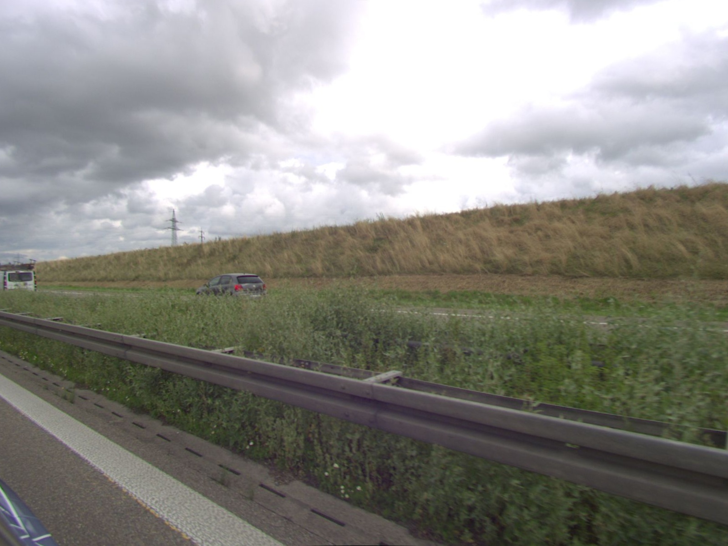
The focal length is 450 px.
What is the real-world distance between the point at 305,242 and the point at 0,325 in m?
29.5

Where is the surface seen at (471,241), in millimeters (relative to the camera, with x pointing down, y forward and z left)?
(-1807, 27003, -6377)

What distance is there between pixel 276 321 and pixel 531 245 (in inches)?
780

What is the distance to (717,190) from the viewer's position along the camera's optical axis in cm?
2147

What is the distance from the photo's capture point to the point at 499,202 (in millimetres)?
30838

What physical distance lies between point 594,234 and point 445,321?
2041 centimetres

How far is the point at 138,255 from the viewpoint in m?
64.7

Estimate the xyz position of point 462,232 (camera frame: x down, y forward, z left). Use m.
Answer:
(-2.46, 28.22, -6.11)

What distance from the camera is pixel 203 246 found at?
54152 millimetres

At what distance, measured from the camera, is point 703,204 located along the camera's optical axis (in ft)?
68.2

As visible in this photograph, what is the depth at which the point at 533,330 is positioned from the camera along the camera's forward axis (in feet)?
12.9

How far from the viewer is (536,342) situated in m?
4.32

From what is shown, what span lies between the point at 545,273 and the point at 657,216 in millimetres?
6100

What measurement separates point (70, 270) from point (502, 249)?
80.1m

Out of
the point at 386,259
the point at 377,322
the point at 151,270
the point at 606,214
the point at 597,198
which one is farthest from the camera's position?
the point at 151,270

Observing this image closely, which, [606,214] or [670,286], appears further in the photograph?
[606,214]

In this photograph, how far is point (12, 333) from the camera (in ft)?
31.7

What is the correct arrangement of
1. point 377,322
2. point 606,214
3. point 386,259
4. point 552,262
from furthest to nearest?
point 386,259 → point 606,214 → point 552,262 → point 377,322

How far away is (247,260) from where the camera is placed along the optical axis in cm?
4187

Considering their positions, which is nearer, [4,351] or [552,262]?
[4,351]

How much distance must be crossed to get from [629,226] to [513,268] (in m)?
5.89

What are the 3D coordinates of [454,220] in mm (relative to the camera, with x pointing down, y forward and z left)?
(-3458, 30608, -6122)

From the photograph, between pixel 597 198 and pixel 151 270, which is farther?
pixel 151 270
